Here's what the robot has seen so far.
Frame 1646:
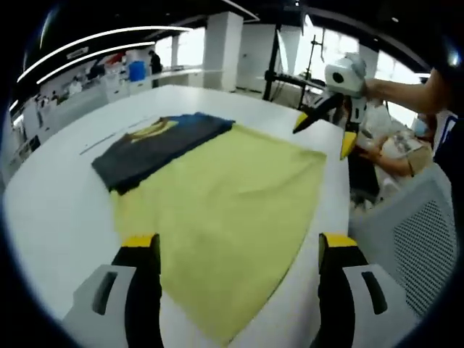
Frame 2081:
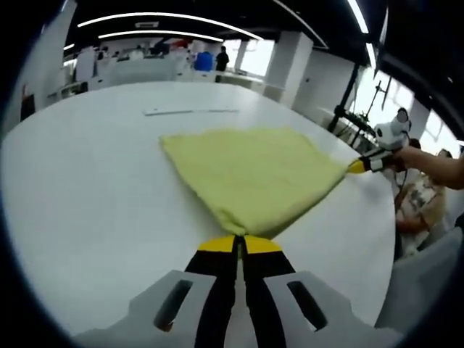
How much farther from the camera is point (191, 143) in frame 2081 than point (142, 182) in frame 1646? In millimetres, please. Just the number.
36
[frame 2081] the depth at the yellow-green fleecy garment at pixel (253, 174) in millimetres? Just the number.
210
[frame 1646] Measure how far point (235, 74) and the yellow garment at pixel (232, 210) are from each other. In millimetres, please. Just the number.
4720
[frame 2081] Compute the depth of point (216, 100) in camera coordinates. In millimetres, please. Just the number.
525
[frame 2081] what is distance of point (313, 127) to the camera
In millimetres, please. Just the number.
588
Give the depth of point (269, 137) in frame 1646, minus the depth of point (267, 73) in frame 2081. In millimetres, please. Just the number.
-3654
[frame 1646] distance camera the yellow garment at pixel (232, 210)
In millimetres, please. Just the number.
186
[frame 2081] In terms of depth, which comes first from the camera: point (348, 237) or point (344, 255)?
point (344, 255)
